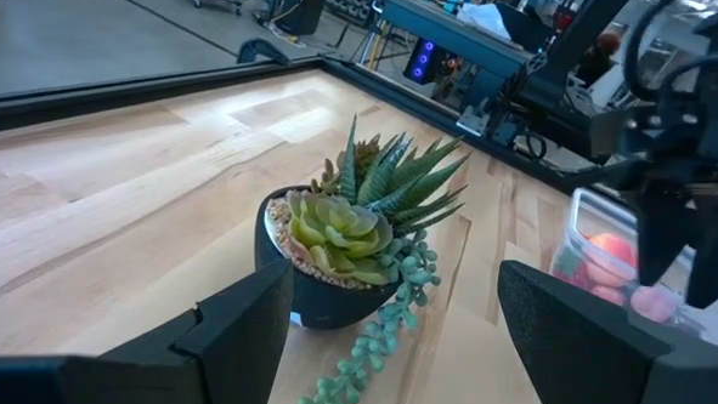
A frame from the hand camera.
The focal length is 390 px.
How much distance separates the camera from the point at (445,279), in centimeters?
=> About 34.2 cm.
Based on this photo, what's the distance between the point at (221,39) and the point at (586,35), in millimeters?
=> About 2925 mm.
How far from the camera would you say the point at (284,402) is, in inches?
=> About 8.1 in.
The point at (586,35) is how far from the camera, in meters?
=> About 0.557 m.
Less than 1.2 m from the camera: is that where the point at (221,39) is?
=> No.
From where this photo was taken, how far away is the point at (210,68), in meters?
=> About 0.513 m.
